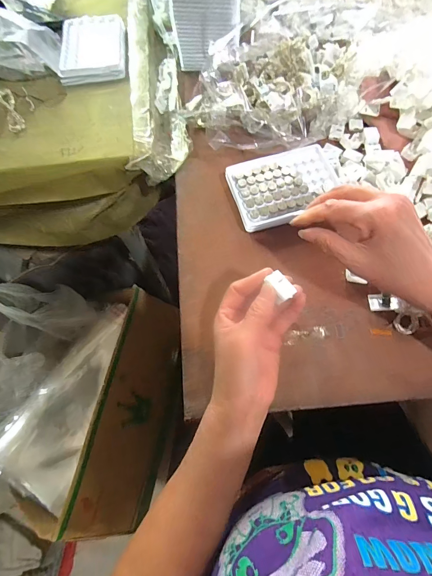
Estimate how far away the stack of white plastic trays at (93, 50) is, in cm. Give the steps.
Opposite edges: (93, 15), (92, 83)
Actual size ≈ 10.4 cm
Apparent size = √((93 − 92)² + (83 − 15)²) = 68 px
Focal length ≈ 310 px
Distance = focal length × actual size ÷ apparent size = 310 × 10.4 ÷ 68 = 47.4 cm
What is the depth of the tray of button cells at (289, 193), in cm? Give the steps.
Opposite edges: (234, 202), (337, 175)
Actual size ≈ 13.5 cm
Apparent size = √((337 − 234)² + (202 − 175)²) = 106 px
Distance = focal length × actual size ÷ apparent size = 310 × 13.5 ÷ 106 = 39.5 cm
